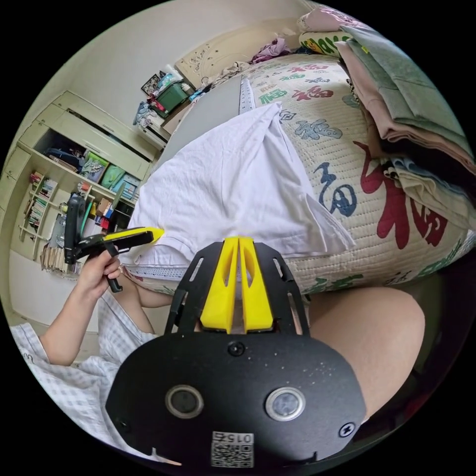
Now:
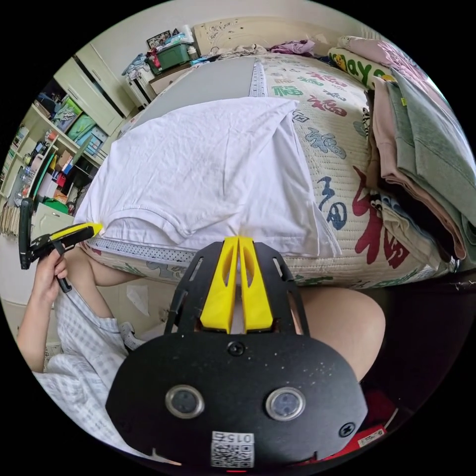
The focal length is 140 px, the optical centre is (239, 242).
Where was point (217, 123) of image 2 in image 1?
[214, 150]
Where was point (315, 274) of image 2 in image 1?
[338, 274]
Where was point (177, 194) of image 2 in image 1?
[189, 220]
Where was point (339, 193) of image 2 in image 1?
[341, 175]
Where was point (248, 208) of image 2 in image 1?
[245, 219]
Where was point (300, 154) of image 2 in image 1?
[291, 151]
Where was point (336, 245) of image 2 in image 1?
[346, 235]
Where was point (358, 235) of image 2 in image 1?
[377, 215]
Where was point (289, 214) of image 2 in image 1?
[286, 214]
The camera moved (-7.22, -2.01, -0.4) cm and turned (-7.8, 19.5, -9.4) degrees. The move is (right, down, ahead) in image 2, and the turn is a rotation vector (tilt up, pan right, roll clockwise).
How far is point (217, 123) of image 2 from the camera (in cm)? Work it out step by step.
Same point in image 1: (214, 150)
Lens distortion: too large to triangulate
Depth by eye ≈ 26.6 cm
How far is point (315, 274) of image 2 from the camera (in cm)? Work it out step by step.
Same point in image 1: (338, 274)
Lens distortion: too large to triangulate
Depth by eye ≈ 25.2 cm
